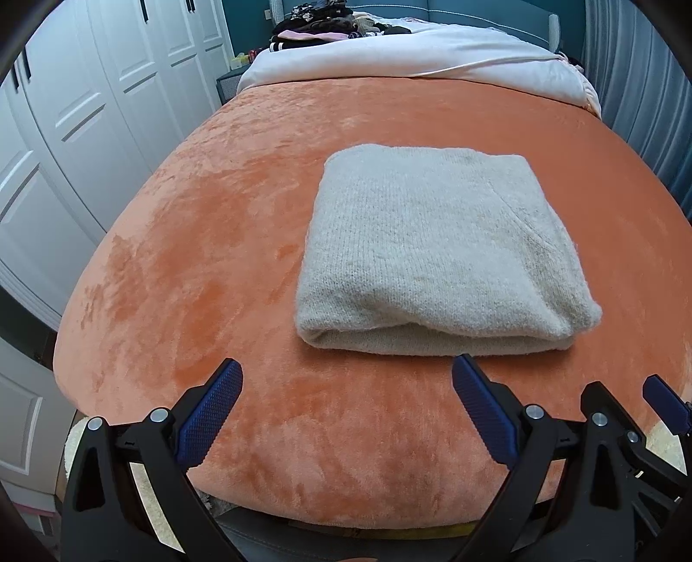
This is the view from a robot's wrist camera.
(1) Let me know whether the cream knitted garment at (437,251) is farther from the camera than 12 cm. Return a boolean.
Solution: true
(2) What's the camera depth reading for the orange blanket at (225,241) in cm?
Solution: I'd say 28.5 cm.
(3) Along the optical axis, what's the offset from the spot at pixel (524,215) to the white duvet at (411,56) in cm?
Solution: The gap is 45.0 cm.
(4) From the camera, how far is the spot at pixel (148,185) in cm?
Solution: Approximately 39.8 cm.
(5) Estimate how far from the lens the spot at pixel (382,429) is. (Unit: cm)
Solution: Estimated at 16.8 cm.
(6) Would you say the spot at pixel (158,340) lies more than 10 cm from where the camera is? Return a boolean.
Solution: true
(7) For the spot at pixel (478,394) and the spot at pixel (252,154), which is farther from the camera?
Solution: The spot at pixel (252,154), I'd say.
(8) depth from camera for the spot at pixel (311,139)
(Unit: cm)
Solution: The camera is 42.3 cm from the spot at pixel (311,139).
